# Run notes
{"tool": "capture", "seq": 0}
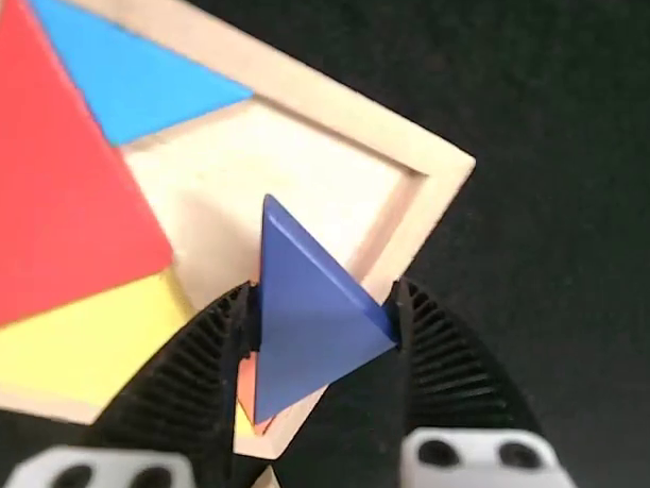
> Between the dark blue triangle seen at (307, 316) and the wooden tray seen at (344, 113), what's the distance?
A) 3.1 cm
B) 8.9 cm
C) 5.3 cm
C
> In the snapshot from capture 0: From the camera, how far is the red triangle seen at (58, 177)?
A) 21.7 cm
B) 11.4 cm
B
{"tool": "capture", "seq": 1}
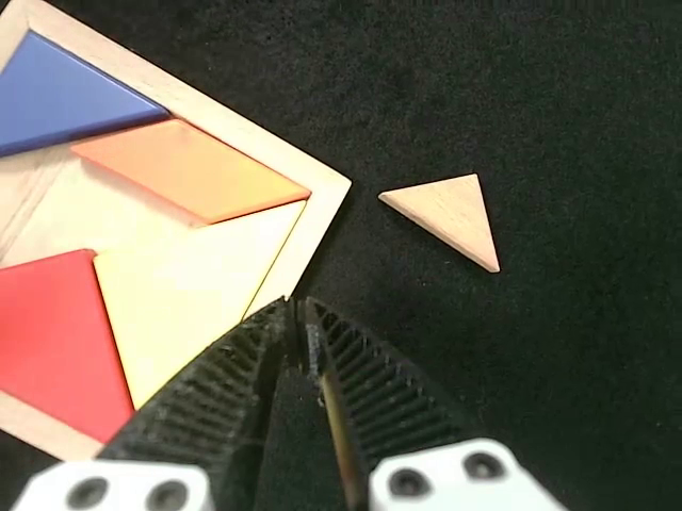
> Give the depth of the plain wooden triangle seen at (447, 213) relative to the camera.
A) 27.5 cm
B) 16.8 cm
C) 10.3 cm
B
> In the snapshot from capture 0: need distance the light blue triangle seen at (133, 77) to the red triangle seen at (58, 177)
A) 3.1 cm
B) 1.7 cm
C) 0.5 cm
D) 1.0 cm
A
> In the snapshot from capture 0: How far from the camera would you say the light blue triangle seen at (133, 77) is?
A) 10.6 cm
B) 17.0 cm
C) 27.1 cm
A
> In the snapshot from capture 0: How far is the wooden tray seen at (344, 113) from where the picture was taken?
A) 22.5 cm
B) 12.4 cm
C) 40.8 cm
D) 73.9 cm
B
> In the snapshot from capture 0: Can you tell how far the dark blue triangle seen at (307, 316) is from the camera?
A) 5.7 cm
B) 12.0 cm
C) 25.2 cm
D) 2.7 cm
B
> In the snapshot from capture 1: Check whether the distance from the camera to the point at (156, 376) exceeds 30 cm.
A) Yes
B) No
B
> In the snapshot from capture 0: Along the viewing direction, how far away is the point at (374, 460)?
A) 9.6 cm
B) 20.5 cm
B
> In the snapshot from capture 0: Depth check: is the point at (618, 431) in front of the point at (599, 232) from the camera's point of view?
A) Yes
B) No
B
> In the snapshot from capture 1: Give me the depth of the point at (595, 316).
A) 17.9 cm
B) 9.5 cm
A
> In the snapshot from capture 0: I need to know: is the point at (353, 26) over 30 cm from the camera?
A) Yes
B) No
B
